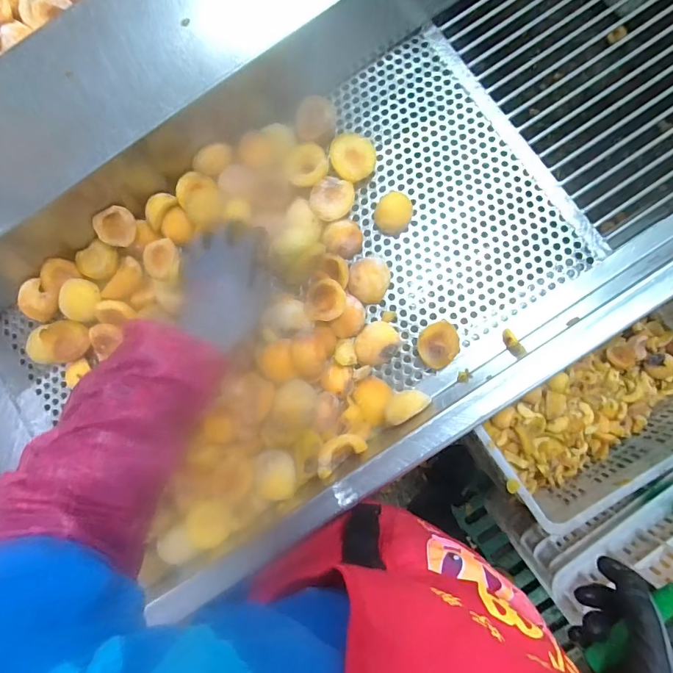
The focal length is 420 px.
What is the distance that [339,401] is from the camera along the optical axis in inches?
21.48

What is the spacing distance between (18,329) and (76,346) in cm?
11.3

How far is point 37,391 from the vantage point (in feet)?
2.01

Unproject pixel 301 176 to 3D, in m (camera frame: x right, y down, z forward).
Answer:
(-0.046, -0.212, 0.555)

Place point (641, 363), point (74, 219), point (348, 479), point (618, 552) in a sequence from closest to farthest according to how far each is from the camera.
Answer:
1. point (348, 479)
2. point (74, 219)
3. point (618, 552)
4. point (641, 363)

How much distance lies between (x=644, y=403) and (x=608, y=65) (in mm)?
700

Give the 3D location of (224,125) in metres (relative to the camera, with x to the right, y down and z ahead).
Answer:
(-0.160, -0.302, 0.598)

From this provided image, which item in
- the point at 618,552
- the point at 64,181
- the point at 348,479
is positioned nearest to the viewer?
the point at 348,479

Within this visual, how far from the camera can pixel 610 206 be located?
22.09 inches

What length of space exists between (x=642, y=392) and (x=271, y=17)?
1.00 metres

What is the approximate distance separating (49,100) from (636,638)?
0.81 meters

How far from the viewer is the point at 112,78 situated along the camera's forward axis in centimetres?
50.5

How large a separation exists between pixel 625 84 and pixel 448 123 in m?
0.25

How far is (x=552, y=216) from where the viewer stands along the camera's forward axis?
1.849 ft

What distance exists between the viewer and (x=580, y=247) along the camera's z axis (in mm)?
556

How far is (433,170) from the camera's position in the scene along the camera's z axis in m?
0.58

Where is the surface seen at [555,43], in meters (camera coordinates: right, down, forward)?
(0.304, -0.408, 0.583)

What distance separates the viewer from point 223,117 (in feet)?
1.94

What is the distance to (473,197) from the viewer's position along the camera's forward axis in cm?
57.3

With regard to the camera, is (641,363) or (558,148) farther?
(641,363)

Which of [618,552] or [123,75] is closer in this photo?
[123,75]

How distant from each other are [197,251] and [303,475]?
0.29 metres

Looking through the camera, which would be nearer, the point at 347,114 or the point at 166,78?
the point at 166,78
